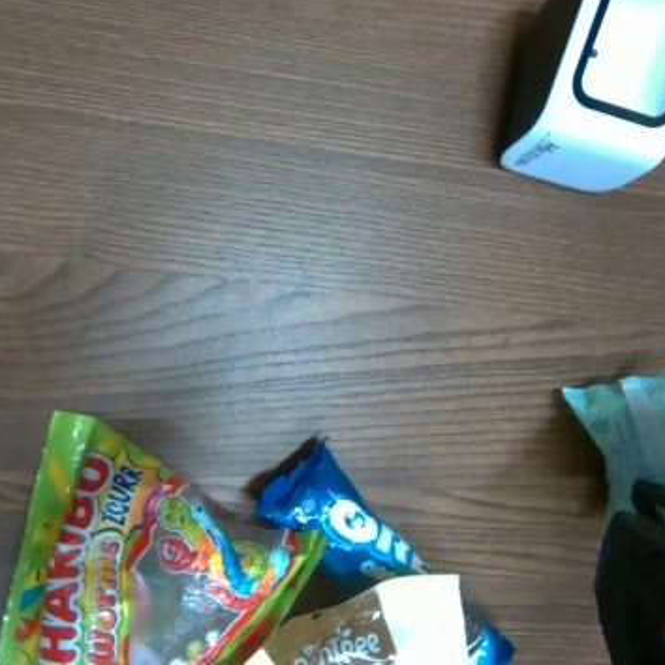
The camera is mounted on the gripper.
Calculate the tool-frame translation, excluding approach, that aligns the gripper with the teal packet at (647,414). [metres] The alignment correction needed for the teal packet at (647,414) in the tool frame is 0.237 metres right and 0.142 metres down.
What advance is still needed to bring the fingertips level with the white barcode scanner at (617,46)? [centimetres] The fingertips would come level with the white barcode scanner at (617,46) after a forward move of 31.5 centimetres.
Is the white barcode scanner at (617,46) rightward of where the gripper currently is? yep
